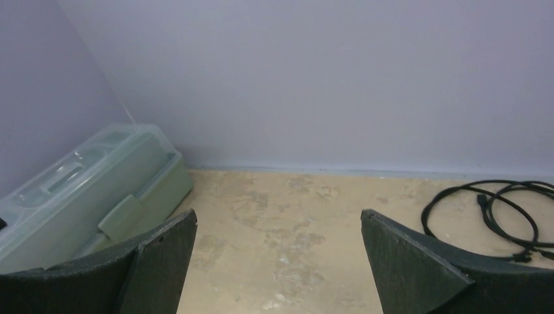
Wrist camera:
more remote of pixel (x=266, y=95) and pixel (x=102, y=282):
pixel (x=266, y=95)
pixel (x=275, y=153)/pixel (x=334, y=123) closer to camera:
pixel (x=334, y=123)
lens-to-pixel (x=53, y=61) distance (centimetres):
67.8
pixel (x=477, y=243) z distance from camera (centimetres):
47.1
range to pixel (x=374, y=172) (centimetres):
66.4
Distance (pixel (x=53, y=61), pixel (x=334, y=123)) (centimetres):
69.3
